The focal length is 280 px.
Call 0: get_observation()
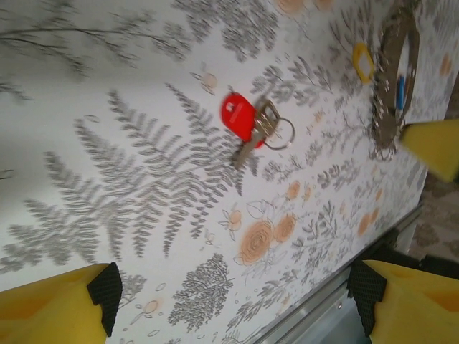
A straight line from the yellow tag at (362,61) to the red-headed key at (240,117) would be 173 mm long.
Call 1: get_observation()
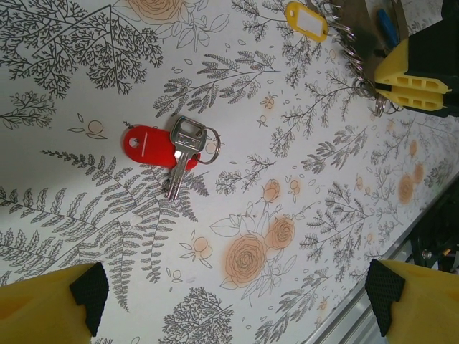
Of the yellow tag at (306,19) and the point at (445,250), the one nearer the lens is the yellow tag at (306,19).
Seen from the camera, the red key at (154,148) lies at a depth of 168 mm.
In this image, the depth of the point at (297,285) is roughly 252 mm.
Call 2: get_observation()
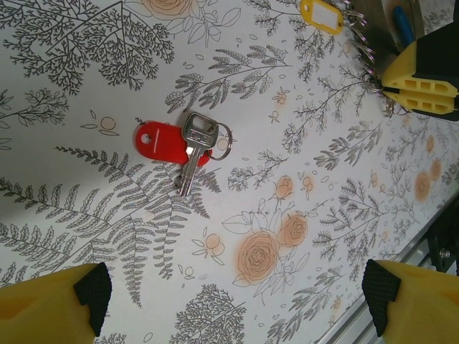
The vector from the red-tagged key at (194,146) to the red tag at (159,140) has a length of 21 mm.
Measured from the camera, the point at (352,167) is 271 mm away.
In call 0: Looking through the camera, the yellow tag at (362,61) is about 277 mm away.
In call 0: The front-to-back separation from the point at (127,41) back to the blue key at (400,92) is 241 mm.
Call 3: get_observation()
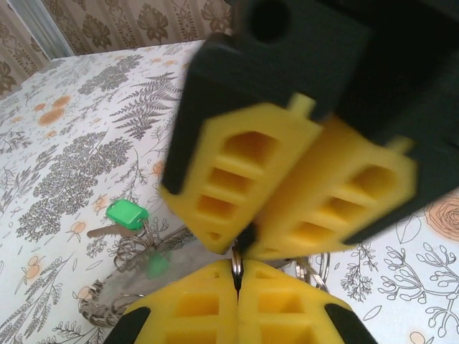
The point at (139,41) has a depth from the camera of 593 mm.
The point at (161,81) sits 420 mm from the camera.
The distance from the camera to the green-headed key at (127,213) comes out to 235 mm.
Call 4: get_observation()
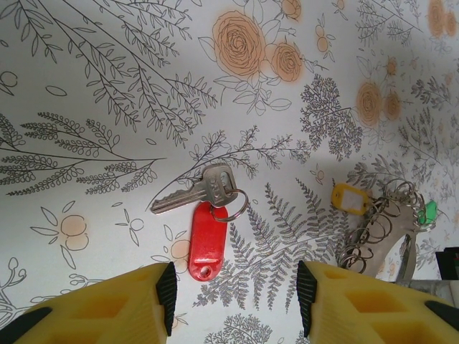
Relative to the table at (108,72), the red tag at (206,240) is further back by 32 mm.
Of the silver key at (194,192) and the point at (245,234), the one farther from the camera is the point at (245,234).
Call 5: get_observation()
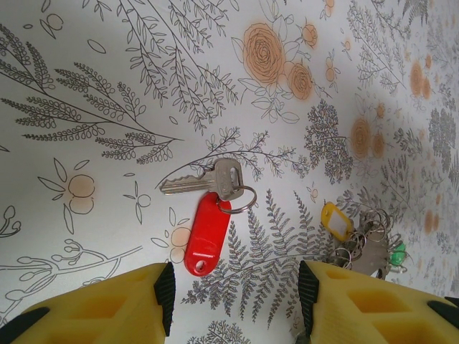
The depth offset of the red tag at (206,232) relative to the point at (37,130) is 50 mm.
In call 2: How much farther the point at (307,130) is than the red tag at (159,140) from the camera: 69 mm.
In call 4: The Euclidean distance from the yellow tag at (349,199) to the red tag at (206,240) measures 144 mm.
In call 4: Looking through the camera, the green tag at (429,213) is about 336 mm away.
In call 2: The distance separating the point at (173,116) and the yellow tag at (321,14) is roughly 163 mm.
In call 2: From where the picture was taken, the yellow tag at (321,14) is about 236 mm away.
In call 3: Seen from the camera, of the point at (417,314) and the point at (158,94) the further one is the point at (158,94).
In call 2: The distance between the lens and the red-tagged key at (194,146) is 175 mm.
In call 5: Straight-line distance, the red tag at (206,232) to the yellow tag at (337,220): 147 mm.
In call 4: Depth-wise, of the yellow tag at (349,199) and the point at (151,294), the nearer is the point at (151,294).
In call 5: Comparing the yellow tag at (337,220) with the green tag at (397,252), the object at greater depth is the green tag.
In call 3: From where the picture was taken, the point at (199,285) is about 74 mm away.
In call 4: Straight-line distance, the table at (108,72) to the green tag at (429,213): 375 mm.
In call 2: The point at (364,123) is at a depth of 276 mm.
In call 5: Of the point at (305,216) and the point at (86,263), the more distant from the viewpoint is the point at (305,216).
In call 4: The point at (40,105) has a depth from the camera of 120 mm.
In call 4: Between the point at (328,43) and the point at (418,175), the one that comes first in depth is the point at (328,43).
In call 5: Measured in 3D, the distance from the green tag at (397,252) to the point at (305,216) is 202 mm.
